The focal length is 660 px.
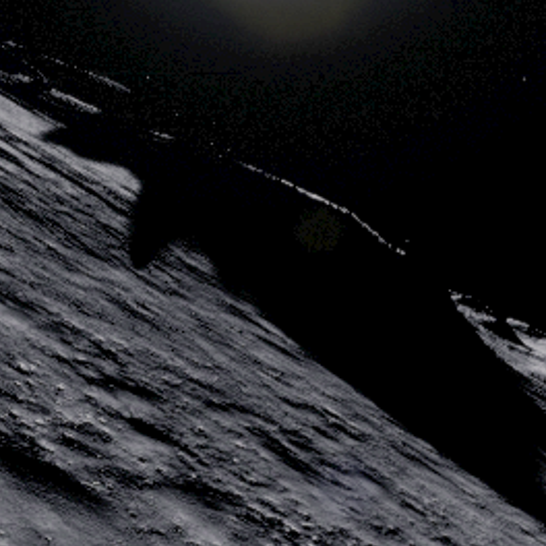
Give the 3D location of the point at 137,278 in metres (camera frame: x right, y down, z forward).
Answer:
(-2.74, 0.20, 14.08)

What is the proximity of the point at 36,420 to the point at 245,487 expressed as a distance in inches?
97.3

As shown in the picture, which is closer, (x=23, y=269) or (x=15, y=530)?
(x=15, y=530)

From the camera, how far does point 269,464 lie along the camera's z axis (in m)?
8.68

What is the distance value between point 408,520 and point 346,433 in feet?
8.57

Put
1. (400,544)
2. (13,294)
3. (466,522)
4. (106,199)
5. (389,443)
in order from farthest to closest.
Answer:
(106,199) → (389,443) → (466,522) → (13,294) → (400,544)

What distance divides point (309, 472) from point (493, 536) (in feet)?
12.8

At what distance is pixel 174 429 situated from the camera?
8226 mm

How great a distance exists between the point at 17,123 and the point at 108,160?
4476 mm

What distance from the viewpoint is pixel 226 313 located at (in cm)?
1543

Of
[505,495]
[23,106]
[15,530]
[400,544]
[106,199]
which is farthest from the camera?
[23,106]

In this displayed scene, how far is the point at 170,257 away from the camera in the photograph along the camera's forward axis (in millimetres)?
17837

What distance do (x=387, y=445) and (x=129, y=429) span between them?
6334 millimetres

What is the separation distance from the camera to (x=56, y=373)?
802 cm

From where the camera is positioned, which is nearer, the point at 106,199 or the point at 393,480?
the point at 393,480

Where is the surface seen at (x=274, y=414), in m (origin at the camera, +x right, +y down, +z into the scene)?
(0.05, 2.36, 10.65)

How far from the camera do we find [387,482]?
1039 cm

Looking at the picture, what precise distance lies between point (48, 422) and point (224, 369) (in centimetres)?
487

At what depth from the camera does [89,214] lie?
17.4 meters

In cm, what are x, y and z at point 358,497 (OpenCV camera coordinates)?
(126, 327, 917)

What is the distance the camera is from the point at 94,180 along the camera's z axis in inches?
883

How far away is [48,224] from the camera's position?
14269 mm

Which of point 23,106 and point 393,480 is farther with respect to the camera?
point 23,106
